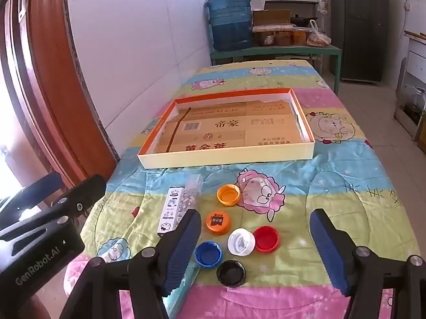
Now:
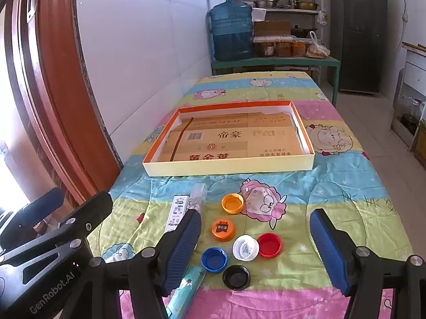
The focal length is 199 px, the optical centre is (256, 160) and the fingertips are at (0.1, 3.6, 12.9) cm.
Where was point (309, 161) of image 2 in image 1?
[309, 150]
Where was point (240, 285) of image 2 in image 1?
[235, 281]
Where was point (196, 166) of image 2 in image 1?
[192, 156]
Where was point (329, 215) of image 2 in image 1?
[330, 209]
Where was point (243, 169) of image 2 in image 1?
[240, 159]
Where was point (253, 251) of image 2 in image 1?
[249, 245]
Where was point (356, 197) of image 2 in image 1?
[359, 187]
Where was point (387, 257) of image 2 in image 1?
[388, 256]
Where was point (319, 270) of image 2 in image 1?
[319, 266]
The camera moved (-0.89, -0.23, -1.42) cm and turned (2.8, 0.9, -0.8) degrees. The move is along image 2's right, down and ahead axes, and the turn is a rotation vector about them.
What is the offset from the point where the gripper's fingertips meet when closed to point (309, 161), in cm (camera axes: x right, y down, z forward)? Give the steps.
Same point in image 1: (309, 150)
Lens distortion: small
Corrected for the turn = (309, 150) rotated by (-2.8, -0.9, 0.8) degrees = (306, 160)
Parallax in x = 306 - 309 = -3 px, too small to triangulate
Estimated depth ≈ 32.2 cm
Right of the camera ≈ 8.7 cm
Down from the camera ≈ 0.3 cm
Offset = (right, down, depth) - fingertips = (8.7, 0.3, 32.2) - (0.1, 3.6, 12.9) = (8.6, -3.3, 19.3) cm
Between the fingers? no
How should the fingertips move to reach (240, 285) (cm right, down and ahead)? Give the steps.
Same point in image 1: (235, 281)
Lens distortion: noticeable, but triangulation still works here
Corrected for the turn = (235, 281) rotated by (-2.8, -0.9, 0.8) degrees = (229, 295)
Parallax in x = 229 - 240 = -11 px
Pixels from centre = 229 - 256 = -27 px
Depth = (focal length · move right - pixels from centre · move ahead) / parallax = (199 · (-0.89) - (-27) · (-1.42)) / (-11) = (-177.11 - 38.34) / (-11) = -215.45 / (-11) = 19.6 cm
Right of the camera ≈ -1.8 cm
Down from the camera ≈ 14.5 cm
Offset = (right, down, depth) - fingertips = (-1.8, 14.5, 19.6) - (0.1, 3.6, 12.9) = (-1.9, 10.9, 6.7) cm
Between the fingers? no
